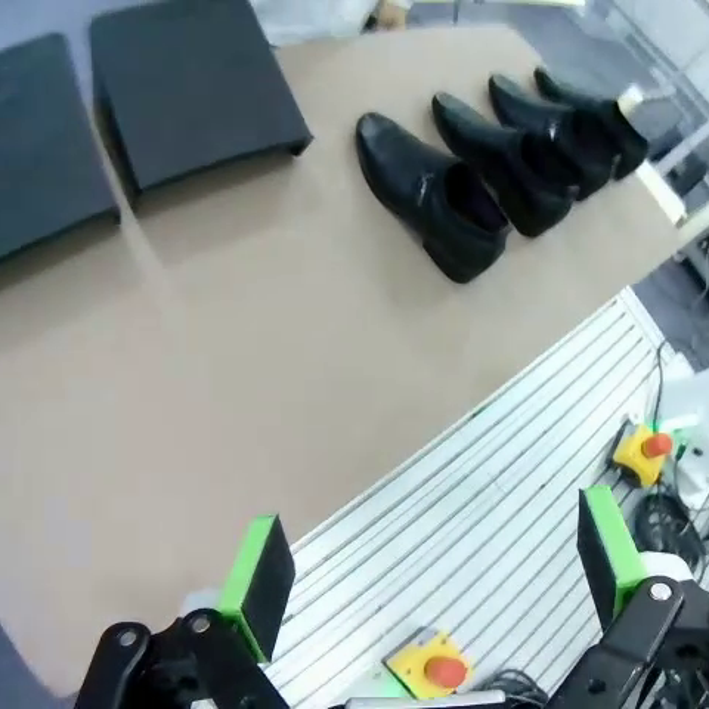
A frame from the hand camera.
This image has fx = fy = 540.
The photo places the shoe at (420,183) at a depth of 61.2 cm.
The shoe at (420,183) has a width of 10.3 cm.
